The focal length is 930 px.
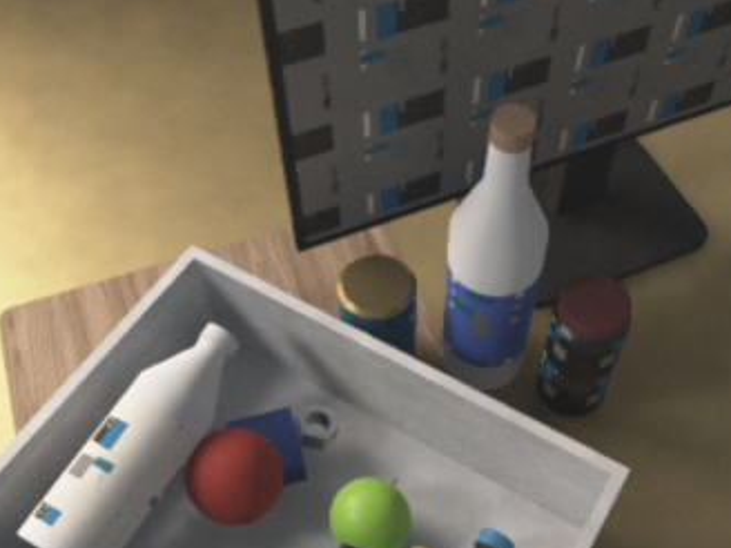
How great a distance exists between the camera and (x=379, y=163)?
75.8cm

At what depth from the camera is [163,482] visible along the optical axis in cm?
68.6

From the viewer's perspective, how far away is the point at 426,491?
0.778 metres

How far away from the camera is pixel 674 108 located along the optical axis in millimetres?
860

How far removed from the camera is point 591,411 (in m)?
0.811

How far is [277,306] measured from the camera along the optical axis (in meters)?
0.765

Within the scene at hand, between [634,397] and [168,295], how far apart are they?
0.421 metres

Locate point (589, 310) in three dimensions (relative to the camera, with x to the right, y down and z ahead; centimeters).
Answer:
(17.4, 2.9, 71.5)

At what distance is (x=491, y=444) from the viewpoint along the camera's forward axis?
731mm

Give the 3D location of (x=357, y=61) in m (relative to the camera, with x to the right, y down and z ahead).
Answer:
(-0.005, -0.151, 0.665)

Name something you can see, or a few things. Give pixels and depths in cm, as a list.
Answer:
- jar (582, 344): 71.9 cm
- can (379, 299): 75.2 cm

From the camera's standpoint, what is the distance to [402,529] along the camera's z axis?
71.0cm
